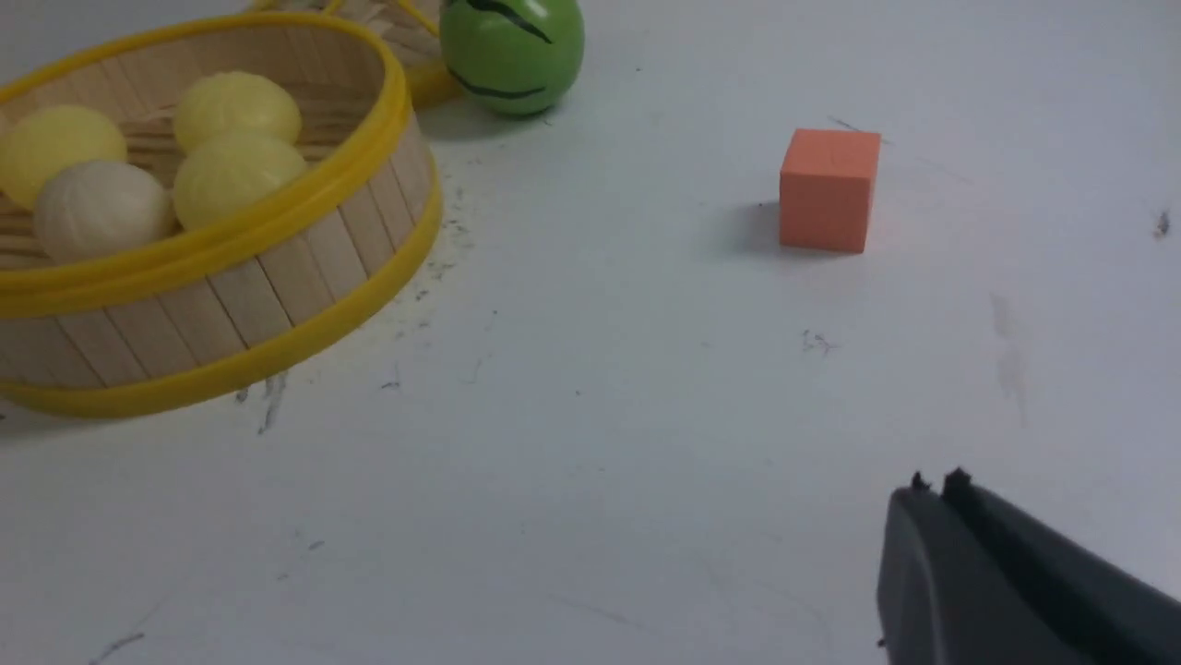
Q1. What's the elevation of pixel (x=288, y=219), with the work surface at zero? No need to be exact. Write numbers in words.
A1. six centimetres

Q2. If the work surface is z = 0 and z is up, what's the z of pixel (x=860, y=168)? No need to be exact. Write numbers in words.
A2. three centimetres

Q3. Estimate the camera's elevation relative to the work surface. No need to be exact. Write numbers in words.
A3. twenty-two centimetres

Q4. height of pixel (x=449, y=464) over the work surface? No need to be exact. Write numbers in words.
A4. zero centimetres

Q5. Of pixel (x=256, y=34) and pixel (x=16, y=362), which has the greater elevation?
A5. pixel (x=256, y=34)

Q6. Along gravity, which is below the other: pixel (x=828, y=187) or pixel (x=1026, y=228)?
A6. pixel (x=1026, y=228)

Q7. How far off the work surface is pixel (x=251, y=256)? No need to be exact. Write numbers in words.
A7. five centimetres

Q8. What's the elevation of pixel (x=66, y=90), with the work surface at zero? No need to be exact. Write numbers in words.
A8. six centimetres

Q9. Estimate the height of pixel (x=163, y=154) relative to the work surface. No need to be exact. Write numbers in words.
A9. three centimetres

